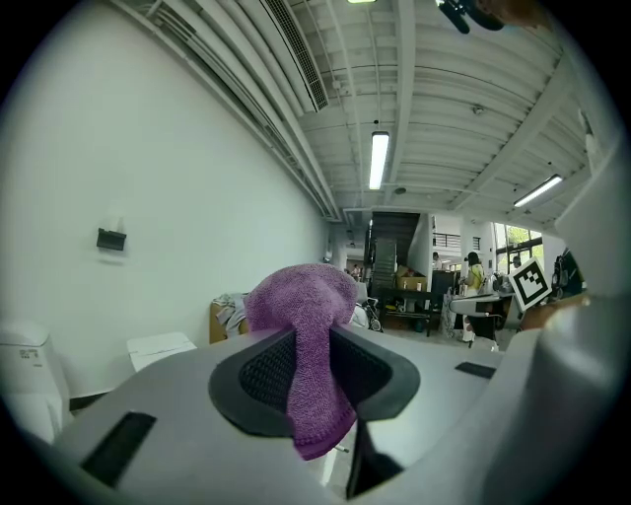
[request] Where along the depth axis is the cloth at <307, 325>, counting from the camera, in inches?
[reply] 4 inches
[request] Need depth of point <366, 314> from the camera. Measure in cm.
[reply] 175 centimeters
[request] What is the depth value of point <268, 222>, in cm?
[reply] 180 centimeters
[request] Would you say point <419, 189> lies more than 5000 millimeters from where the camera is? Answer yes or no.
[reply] no
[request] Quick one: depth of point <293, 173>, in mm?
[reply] 2047 millimeters
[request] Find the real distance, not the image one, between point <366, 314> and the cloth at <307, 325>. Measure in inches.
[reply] 76 inches
